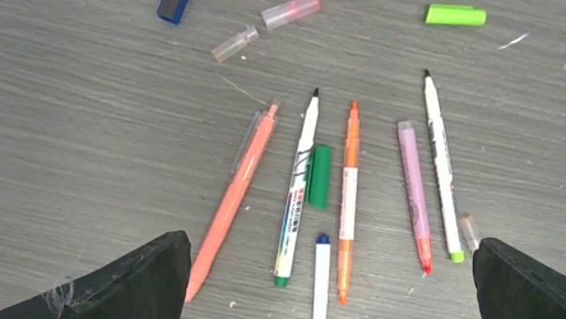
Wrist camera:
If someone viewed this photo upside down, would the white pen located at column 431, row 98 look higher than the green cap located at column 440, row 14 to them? yes
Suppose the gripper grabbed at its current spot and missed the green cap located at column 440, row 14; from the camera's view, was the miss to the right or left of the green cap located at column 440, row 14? left
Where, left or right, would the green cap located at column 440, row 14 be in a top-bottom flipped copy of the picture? right
